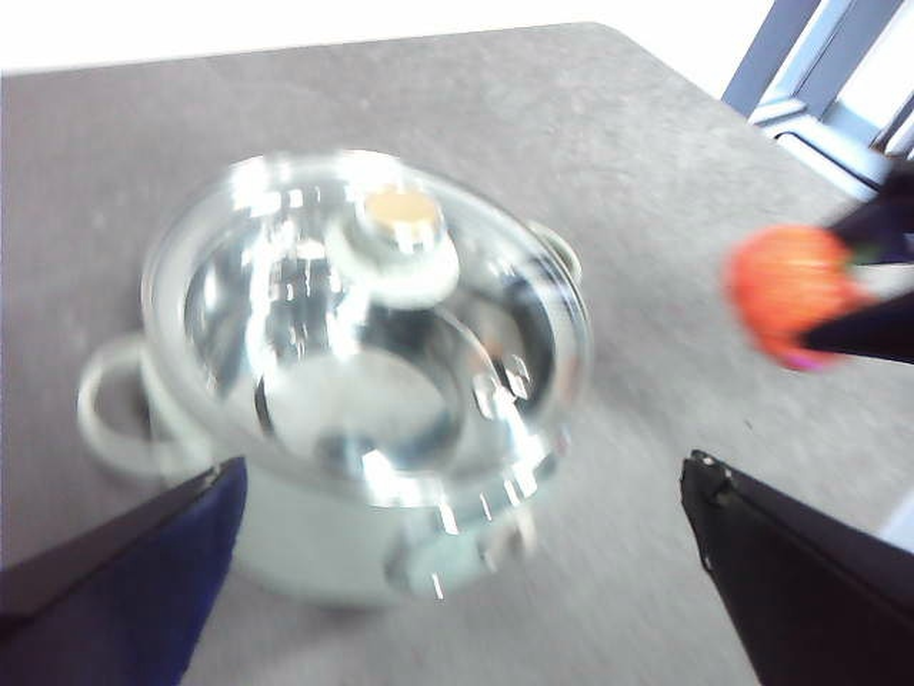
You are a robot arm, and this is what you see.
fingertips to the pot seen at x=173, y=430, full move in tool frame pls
The TCP reaches the pot seen at x=173, y=430 after a tool-frame translation of 13.4 cm to the left, 7.0 cm down and 14.9 cm forward.
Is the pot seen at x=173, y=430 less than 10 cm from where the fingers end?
No.
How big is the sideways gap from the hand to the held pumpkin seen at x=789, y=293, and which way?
14.4 cm to the right to line up with the held pumpkin seen at x=789, y=293.
